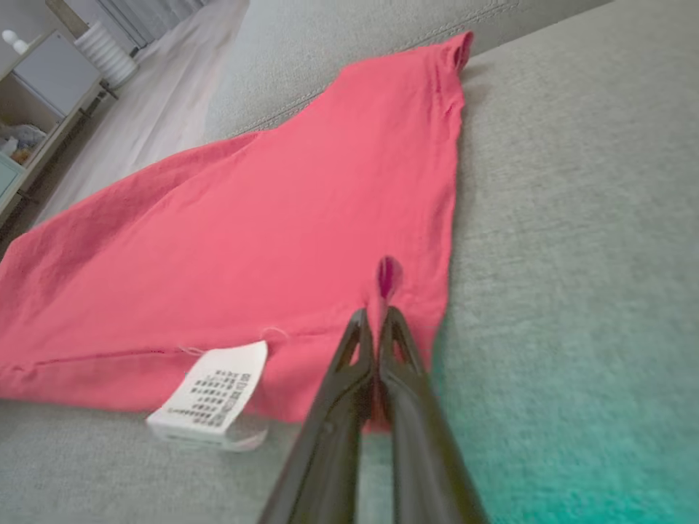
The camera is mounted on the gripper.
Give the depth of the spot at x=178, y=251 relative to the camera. about 8.5 inches
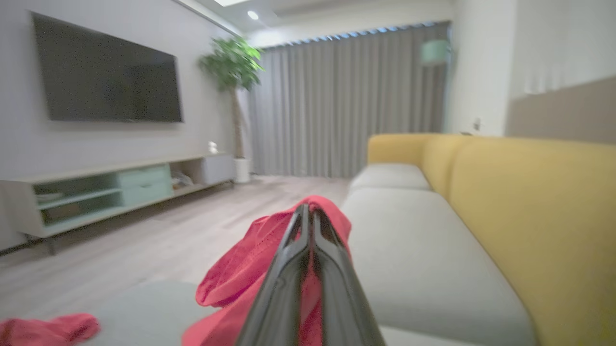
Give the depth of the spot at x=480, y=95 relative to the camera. about 73.2 inches
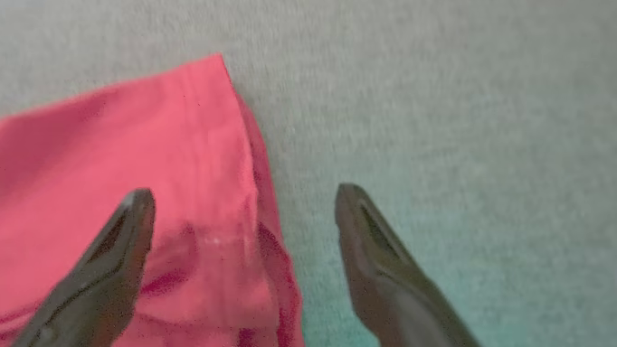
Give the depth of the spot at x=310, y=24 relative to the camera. about 7.4 inches
